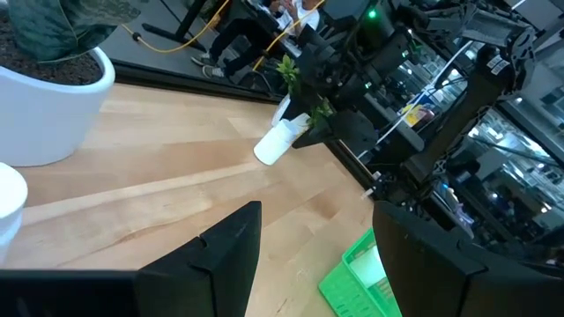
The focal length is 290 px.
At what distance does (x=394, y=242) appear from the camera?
0.281 ft

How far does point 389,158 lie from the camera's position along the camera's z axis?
1.020m

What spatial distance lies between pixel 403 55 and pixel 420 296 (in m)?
0.354

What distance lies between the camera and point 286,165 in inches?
20.52

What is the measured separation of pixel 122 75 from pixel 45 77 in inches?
6.86

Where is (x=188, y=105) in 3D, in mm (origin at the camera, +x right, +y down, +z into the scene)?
(-144, -85, 426)

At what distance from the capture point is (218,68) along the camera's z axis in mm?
2520

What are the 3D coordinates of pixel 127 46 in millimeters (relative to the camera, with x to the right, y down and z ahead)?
(-1113, -819, 2001)

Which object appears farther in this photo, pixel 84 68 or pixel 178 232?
pixel 178 232

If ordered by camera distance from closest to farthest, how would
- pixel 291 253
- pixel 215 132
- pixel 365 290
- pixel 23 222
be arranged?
pixel 23 222 → pixel 365 290 → pixel 291 253 → pixel 215 132

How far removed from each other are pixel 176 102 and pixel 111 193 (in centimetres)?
20.3

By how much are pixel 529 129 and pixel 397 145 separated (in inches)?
93.13

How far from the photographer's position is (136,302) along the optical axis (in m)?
0.037

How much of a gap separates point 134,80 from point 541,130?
3260 mm

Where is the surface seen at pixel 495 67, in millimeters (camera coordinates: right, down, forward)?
(371, -166, 496)

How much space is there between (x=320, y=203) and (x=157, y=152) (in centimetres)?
29.3

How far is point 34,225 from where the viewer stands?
187 millimetres

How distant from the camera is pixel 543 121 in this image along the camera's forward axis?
2.487m

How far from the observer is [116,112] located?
1.022 ft

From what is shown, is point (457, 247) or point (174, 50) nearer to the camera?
point (457, 247)

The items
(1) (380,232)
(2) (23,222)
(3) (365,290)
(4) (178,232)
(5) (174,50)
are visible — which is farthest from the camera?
(5) (174,50)

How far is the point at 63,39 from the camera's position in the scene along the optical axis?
17.9cm

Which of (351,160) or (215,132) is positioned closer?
(215,132)
